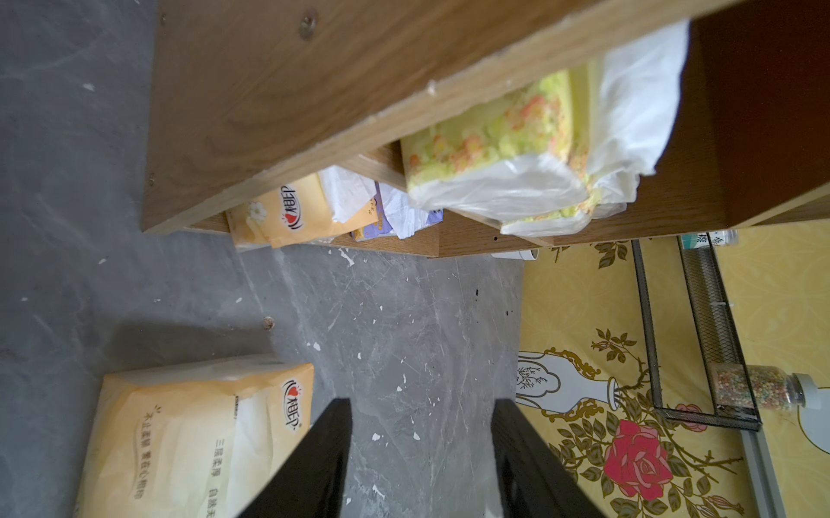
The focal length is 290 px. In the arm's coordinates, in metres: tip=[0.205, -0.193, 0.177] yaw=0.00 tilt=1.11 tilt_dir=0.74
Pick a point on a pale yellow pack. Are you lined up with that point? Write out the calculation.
Pale yellow pack: pixel (197, 428)
Where the gripper would land if lowered straight down: (229, 369)
Gap right in the image ~ -0.017 m
Gap up in the image ~ -0.023 m
Image right, in the arm's axes = (cos(yaw), sin(yaw)) = (cos(0.00), sin(0.00)) = (1.000, 0.000)
Image up, in the arm's axes = (-sin(yaw), cos(yaw)) = (0.000, 1.000)
Move = gap right * image right + gap up * image up = -0.017 * (1.000, 0.000) + (-0.023) * (0.000, 1.000) = (-0.017, -0.023) m
Target = tip + move = (0.205, -0.193) + (-0.017, -0.023) = (0.188, -0.216) m
Distance to move = sqrt((-0.017)**2 + (-0.023)**2) = 0.029 m
Lined up (within 0.02 m)? 0.029 >= 0.02, so no
